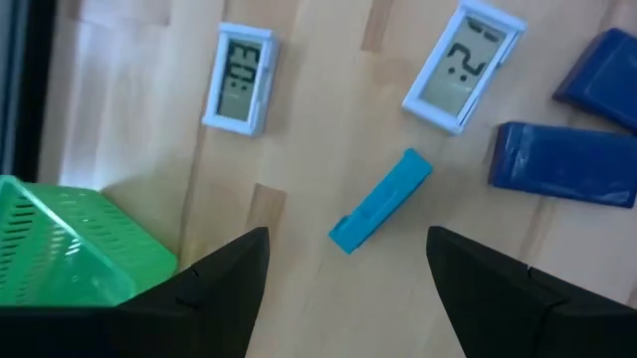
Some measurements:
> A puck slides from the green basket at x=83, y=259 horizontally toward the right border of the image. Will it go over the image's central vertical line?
yes
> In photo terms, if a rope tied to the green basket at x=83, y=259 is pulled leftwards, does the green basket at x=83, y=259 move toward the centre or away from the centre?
away from the centre
